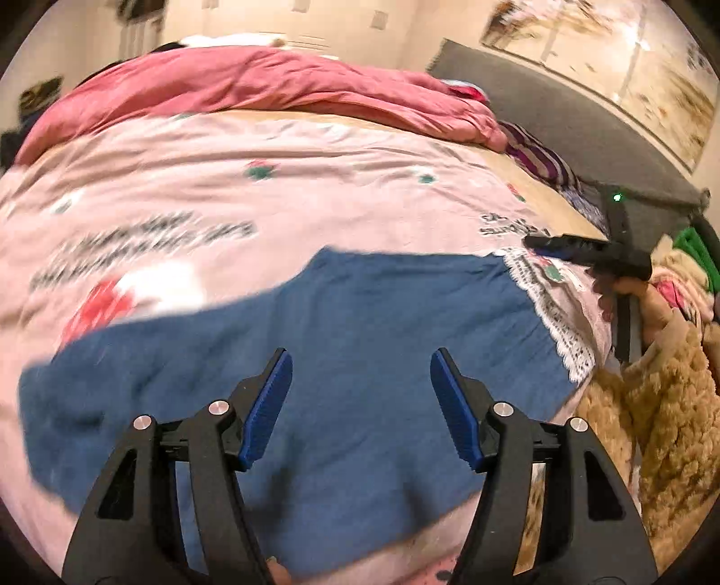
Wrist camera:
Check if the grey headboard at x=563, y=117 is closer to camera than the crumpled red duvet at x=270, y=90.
No
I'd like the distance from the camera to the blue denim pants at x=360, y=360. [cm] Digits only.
19.1
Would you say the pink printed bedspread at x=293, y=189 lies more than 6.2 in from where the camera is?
Yes
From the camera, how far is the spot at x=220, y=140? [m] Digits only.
0.365
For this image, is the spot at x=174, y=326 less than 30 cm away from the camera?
Yes
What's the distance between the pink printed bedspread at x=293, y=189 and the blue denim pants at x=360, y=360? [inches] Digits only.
9.5
